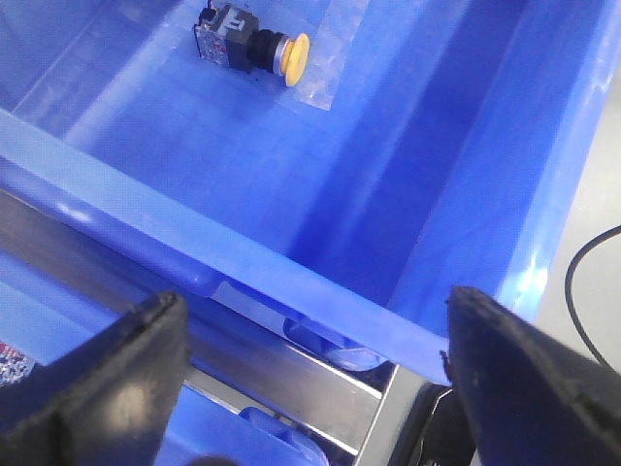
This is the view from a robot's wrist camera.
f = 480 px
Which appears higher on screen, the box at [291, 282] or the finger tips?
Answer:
The box at [291, 282]
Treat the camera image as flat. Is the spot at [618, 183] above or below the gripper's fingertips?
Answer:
Above
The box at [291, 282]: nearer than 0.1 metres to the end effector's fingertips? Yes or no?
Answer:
Yes
